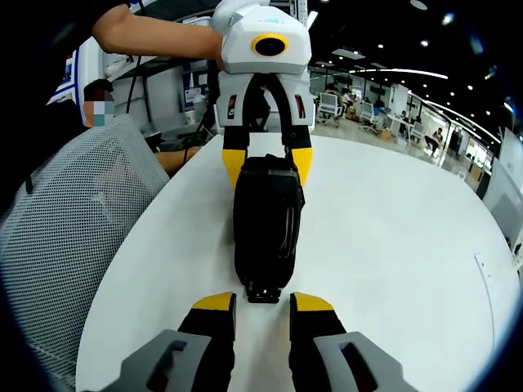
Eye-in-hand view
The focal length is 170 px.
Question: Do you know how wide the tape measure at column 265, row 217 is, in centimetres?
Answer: 4.6 cm.

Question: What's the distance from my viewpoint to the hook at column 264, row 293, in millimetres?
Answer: 122 mm.

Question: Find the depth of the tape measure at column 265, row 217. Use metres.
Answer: 0.112 m.

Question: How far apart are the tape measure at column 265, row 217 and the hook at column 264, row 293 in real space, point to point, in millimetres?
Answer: 61 mm.

